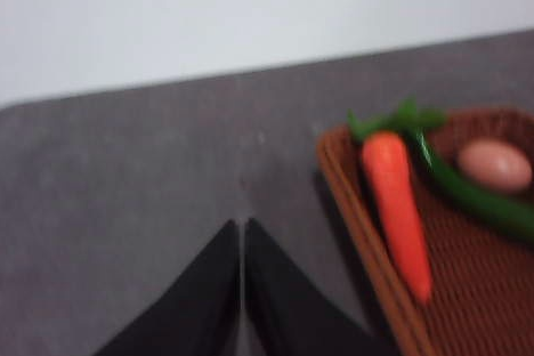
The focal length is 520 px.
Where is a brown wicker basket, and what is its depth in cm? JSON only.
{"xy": [388, 292], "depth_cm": 30.4}
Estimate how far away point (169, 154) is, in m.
0.59
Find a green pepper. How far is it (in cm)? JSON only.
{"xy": [508, 217], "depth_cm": 38.9}
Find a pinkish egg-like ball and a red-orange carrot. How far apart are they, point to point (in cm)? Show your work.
Pinkish egg-like ball: at (495, 166), depth ≈ 42.9 cm
Red-orange carrot: at (399, 204), depth ≈ 39.4 cm
Difference across the image ≈ 9.3 cm
Depth difference = 42.9 − 39.4 = 3.5 cm
Straight-line distance = √(difference across the image² + depth difference²) = √(9.3² + 3.5²) = 9.9 cm
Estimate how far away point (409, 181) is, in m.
0.41
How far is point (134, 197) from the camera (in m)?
0.53
